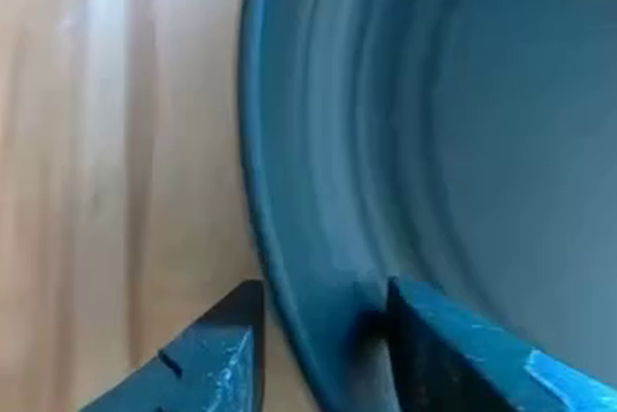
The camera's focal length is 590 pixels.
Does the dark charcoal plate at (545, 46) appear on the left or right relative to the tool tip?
right
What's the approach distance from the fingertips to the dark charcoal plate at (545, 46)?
30 mm
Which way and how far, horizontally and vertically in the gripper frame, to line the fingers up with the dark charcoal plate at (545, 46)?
right: 45 mm; up: 43 mm
